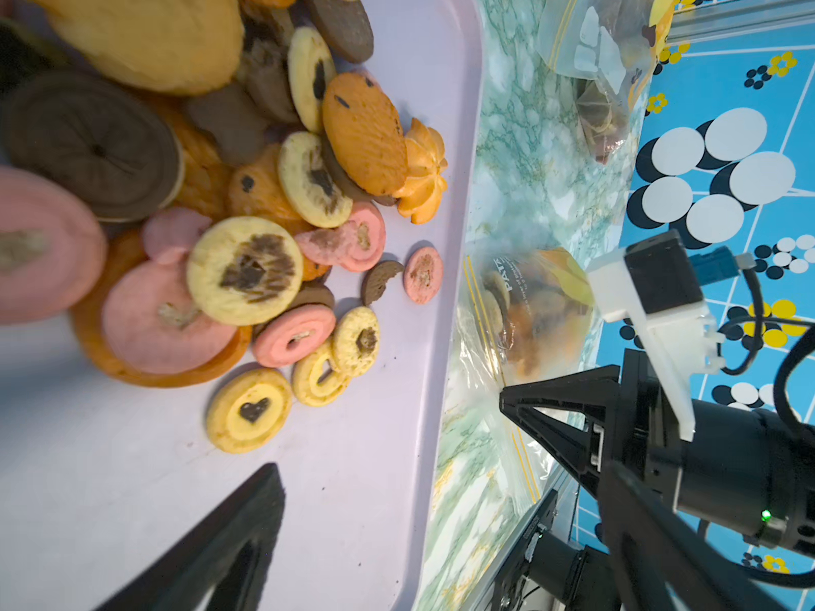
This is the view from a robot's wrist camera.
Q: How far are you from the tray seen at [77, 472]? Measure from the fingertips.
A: approximately 0.104 metres
